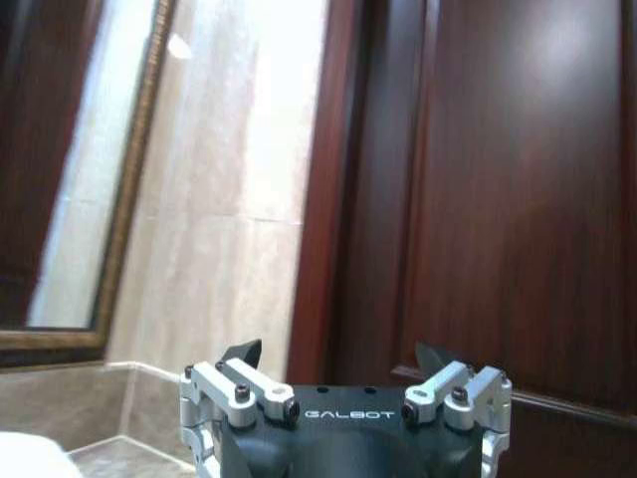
Work out how far pixel column 595, row 331 is from the camera's viewpoint. (in centimetres) Roughly is fine. Say it as you would aloud. Answer: Fifty-eight centimetres
How far is pixel column 509, row 290 from where the picture was taken? (in centimetres) Roughly is fine. Say it as you would aloud. Answer: Sixty-three centimetres
As seen in the photo, which lies farther from the camera: pixel column 462, row 96 or pixel column 609, row 223? Answer: Pixel column 462, row 96
Are the camera and pixel column 171, row 419 separated by more than 90 centimetres? Answer: No
Where along the depth axis is pixel column 511, row 55, counting from the camera? (in centimetres) Roughly is fine. Say it as you would aloud. Answer: Seventy centimetres
How far into the scene is pixel column 513, row 130, counting from the camera? (in centimetres) Roughly is fine. Say it as you would aloud. Answer: Sixty-eight centimetres
How far do you reckon pixel column 609, row 223 is from pixel column 171, row 419? (in centimetres) Roughly is fine. Say it as you would aloud. Answer: Eighty-nine centimetres
